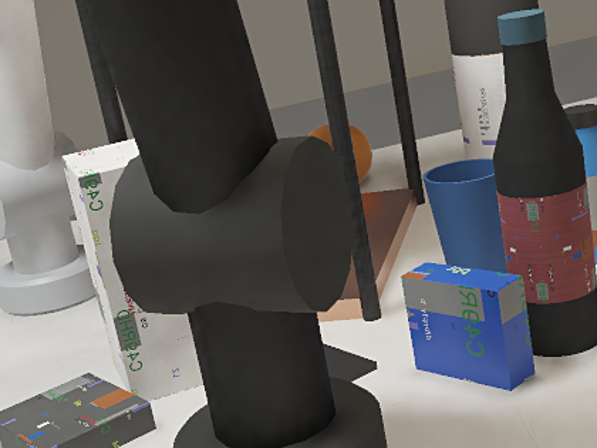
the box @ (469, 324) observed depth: 73.8 centimetres
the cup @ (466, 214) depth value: 89.2 centimetres
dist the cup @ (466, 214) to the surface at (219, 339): 32.8 centimetres
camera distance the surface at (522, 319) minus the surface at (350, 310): -16.8 centimetres
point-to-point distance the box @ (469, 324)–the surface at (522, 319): 3.4 centimetres
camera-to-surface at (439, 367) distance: 77.2 centimetres
